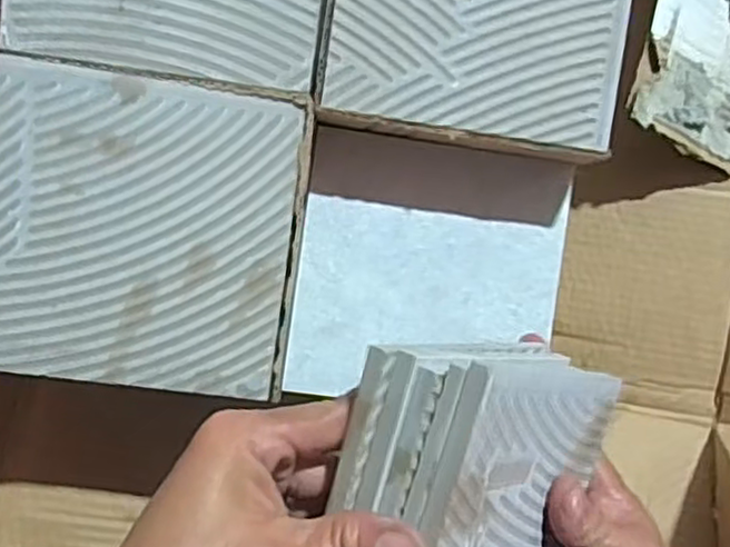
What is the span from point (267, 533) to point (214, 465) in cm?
3.0

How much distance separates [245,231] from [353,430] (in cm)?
13.1

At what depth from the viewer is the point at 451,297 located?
1.435 feet

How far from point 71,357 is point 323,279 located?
137 millimetres

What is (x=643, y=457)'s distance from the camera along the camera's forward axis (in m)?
0.516

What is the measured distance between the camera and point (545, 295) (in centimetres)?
44.1

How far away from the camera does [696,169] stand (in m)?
0.514

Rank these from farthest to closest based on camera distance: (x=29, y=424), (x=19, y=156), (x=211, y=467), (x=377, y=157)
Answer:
1. (x=29, y=424)
2. (x=377, y=157)
3. (x=19, y=156)
4. (x=211, y=467)

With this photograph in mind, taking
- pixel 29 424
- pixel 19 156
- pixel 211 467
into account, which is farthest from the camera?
pixel 29 424

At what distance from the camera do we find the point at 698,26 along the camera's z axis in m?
0.491

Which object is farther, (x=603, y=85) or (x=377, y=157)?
(x=377, y=157)

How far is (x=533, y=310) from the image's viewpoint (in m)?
0.441

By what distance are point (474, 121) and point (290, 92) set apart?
9.3 centimetres

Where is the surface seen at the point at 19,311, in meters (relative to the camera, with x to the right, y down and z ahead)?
(-0.164, 0.018, 0.369)

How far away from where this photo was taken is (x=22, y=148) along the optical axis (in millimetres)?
366

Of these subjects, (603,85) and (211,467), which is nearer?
(211,467)

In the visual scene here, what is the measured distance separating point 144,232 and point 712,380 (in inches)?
14.94

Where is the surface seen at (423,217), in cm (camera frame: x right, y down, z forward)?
(3.3, -3.1, 43.3)

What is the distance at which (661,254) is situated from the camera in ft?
1.723

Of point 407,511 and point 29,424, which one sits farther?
point 29,424

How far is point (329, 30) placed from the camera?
38.0cm

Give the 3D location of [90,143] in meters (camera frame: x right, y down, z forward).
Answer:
(-0.130, -0.062, 0.368)

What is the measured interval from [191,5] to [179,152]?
0.235 feet
